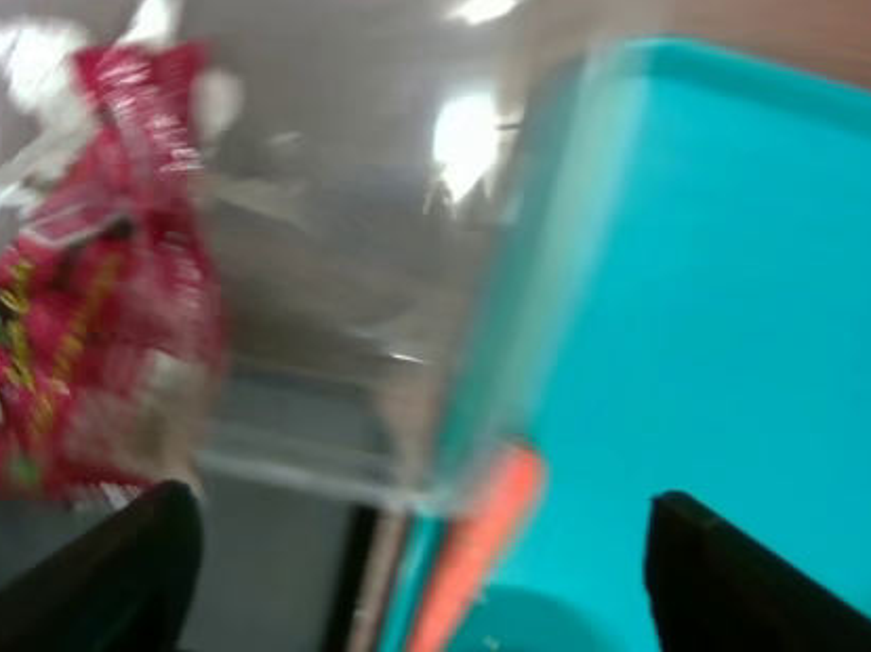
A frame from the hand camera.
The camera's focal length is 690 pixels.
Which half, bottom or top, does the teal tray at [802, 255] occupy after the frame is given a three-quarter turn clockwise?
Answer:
top
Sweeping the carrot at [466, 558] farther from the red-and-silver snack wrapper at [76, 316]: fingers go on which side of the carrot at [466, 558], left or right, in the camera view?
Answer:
left
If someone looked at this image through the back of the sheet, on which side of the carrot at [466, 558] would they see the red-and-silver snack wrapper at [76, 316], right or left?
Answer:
right
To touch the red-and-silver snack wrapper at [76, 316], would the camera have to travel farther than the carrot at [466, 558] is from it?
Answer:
no
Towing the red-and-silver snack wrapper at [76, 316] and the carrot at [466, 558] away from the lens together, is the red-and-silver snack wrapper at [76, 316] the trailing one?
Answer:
yes
